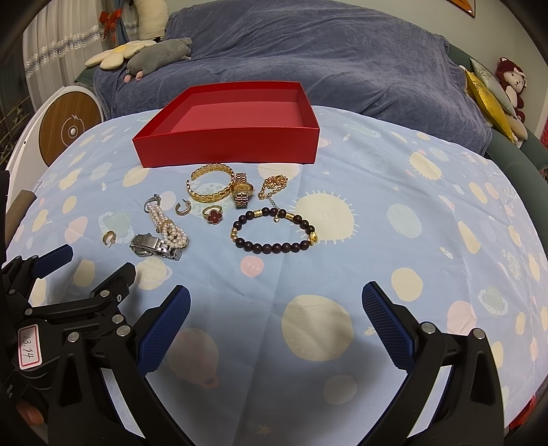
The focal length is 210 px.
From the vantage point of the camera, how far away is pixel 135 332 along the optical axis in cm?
6.2

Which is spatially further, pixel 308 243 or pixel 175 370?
pixel 308 243

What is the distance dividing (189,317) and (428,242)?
23.9 cm

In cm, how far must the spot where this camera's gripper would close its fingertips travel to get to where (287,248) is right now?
5.0

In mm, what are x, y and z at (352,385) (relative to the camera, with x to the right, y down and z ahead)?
(54, 112, 106)

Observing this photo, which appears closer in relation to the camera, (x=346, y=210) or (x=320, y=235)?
(x=320, y=235)

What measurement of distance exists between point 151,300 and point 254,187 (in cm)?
15.4

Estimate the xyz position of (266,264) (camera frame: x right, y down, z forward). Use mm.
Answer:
(-6, 34, 170)

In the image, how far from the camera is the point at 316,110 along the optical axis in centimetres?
36.7

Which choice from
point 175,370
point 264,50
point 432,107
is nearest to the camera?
point 175,370

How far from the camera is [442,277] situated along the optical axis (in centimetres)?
15.6

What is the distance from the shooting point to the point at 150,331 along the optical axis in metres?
0.065

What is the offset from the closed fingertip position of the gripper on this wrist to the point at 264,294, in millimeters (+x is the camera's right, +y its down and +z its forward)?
(-8, 17, 24)

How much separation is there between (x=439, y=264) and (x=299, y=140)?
0.681 feet

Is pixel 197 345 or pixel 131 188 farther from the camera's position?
pixel 131 188

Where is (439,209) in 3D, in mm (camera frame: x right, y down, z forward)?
(214, -17, 212)

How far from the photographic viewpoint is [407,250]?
0.177 m

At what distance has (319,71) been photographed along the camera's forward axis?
0.688m

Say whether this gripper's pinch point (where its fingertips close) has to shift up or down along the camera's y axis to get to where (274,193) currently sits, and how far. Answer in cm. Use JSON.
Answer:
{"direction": "up", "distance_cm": 6.7}

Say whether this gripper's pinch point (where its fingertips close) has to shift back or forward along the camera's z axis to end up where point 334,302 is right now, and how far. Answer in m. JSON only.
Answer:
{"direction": "forward", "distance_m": 0.019}

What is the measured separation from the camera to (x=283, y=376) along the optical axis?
113 mm

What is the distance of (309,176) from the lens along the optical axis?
0.241m

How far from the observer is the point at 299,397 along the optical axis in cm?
10.3

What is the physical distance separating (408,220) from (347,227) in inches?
3.14

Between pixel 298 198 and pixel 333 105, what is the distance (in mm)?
714

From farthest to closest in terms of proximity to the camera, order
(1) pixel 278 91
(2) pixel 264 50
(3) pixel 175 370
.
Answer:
1. (2) pixel 264 50
2. (1) pixel 278 91
3. (3) pixel 175 370

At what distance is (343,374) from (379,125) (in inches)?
16.20
